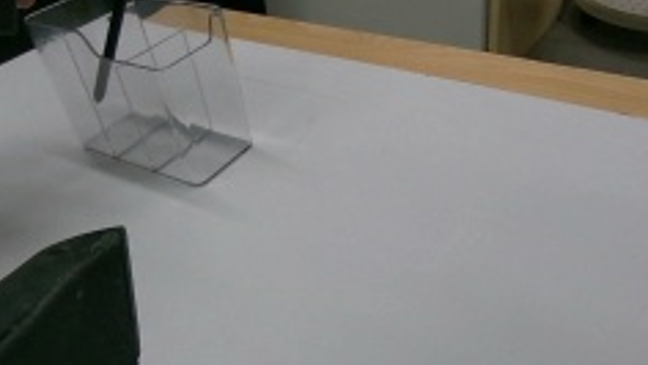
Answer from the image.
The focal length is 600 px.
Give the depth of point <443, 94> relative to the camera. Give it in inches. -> Around 17.9 inches.
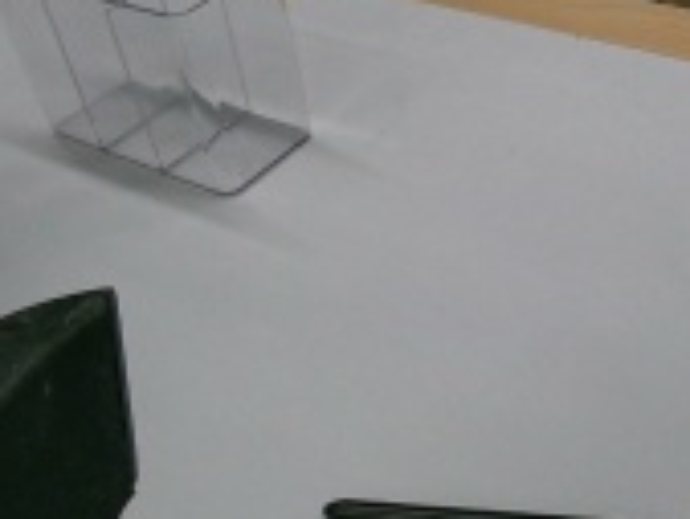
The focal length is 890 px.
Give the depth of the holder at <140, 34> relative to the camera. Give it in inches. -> Around 14.1 inches.
